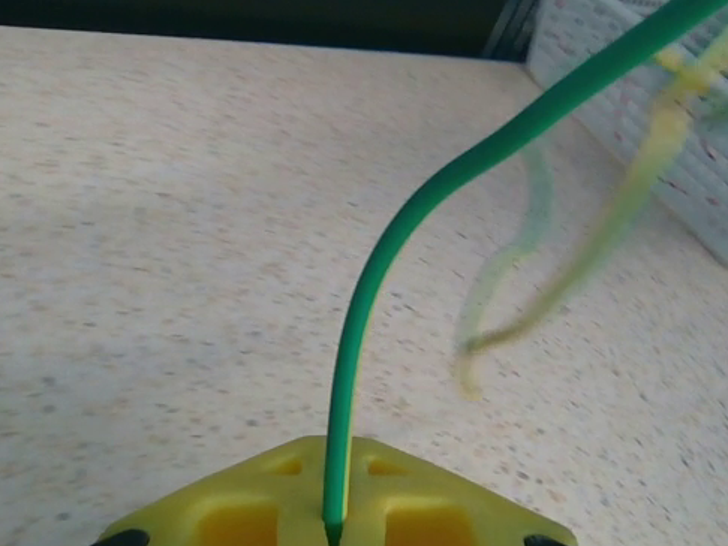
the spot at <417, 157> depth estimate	16.1 in.
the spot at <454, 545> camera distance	2.9 in.
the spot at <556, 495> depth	10.3 in.
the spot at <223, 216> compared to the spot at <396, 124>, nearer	The spot at <223, 216>.
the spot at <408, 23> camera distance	20.9 in.
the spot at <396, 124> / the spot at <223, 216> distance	7.0 in.
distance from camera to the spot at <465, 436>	10.5 in.
